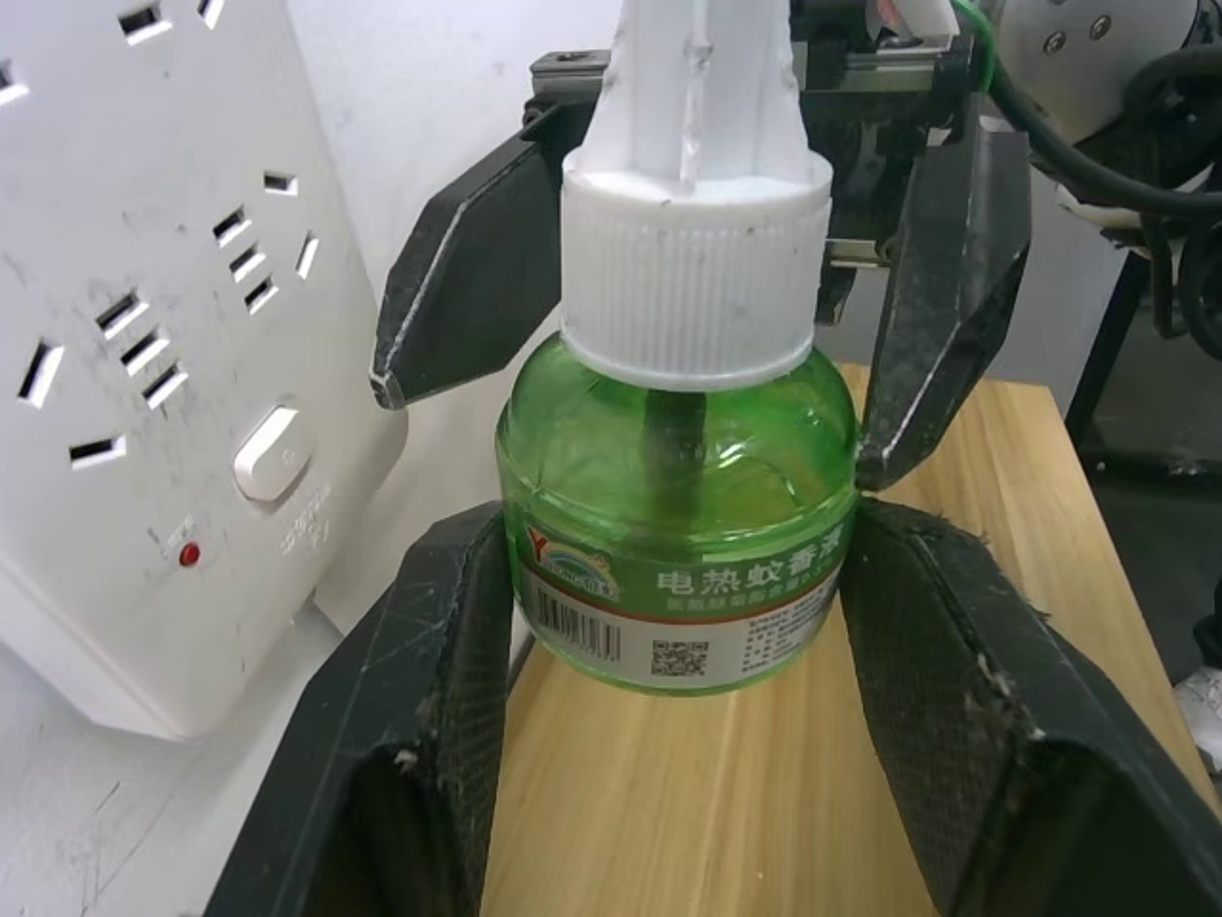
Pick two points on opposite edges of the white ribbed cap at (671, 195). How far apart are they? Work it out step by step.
Real size ≈ 2.4 cm
Opposite edges: (564, 195), (829, 195)
Size in pixels = 829 - 564 = 265 px
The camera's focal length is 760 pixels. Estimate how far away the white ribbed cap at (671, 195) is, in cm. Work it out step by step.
Distance = focal length × real size / size in pixels = 760 × 2.4 / 265 = 6.9 cm
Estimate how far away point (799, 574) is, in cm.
7.9
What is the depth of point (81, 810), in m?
0.142
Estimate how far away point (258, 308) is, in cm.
13.0
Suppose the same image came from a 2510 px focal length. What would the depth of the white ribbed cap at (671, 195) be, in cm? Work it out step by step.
Distance = focal length × real size / size in pixels = 2510 × 2.4 / 265 = 22.7 cm
